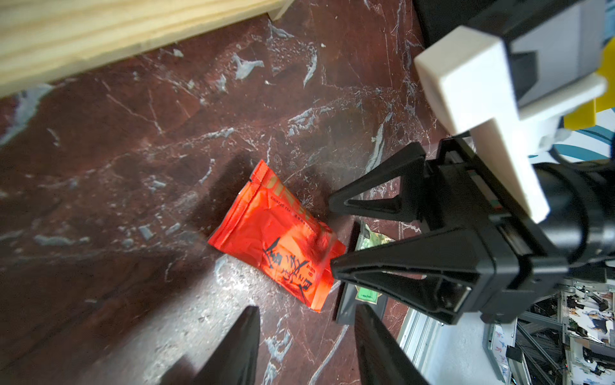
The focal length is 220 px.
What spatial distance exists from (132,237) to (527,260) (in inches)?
7.24

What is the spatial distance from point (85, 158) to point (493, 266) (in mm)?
188

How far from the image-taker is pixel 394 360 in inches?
2.48

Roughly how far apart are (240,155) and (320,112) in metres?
0.085

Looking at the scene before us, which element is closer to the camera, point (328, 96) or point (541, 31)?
point (541, 31)

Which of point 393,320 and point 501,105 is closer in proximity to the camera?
point 501,105

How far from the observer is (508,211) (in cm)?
10.7

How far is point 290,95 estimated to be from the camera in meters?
0.171

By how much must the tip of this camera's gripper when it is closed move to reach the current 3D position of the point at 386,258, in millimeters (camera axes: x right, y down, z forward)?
(44, -16, 24)

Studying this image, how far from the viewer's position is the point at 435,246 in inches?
4.28

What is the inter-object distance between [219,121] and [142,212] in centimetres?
6.5

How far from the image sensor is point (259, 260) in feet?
0.415

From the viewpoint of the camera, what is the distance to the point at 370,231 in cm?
22.5

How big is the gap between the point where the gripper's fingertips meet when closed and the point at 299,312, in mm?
83

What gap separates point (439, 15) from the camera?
0.301m

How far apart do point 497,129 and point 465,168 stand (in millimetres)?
56

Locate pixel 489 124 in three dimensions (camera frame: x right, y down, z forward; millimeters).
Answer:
(75, -26, 88)

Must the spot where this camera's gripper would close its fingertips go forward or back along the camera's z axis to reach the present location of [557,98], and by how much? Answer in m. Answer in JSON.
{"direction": "back", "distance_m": 0.020}

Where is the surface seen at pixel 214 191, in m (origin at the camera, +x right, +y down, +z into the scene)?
(-0.057, 0.000, 0.132)

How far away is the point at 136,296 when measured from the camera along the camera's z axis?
10.7 cm

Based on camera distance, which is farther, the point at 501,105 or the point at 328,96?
the point at 328,96

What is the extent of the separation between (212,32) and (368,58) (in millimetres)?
171

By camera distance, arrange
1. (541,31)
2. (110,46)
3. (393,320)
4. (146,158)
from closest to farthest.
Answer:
(541,31) < (110,46) < (146,158) < (393,320)

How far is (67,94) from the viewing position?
3.73 inches

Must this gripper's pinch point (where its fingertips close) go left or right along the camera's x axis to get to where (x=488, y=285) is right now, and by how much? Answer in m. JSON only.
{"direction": "right", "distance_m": 0.086}

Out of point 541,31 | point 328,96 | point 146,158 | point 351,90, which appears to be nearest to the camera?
point 541,31

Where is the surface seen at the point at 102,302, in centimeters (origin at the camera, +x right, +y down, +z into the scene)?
(-9.5, 4.8, 10.0)
